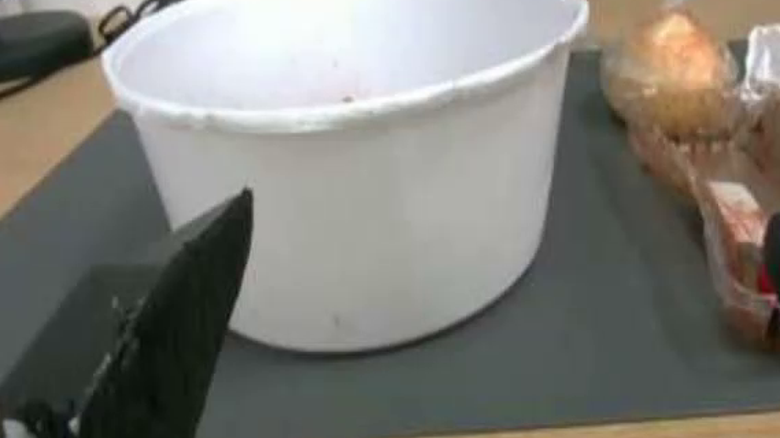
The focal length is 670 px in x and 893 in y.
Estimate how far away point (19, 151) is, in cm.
49.3
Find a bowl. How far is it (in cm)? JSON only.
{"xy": [361, 137], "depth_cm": 23.9}
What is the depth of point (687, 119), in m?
0.426
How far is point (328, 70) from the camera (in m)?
0.438
